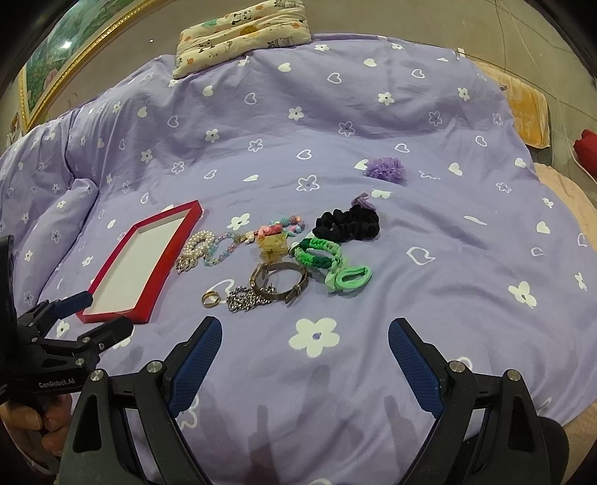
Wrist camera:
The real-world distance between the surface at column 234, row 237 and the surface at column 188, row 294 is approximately 12 centimetres.
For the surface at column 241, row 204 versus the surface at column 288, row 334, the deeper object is the surface at column 241, row 204.
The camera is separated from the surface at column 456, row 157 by 44 centimetres.
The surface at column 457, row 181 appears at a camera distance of 41 centimetres.
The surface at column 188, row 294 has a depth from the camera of 27 centimetres.
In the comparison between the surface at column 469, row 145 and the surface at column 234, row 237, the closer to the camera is the surface at column 234, row 237.
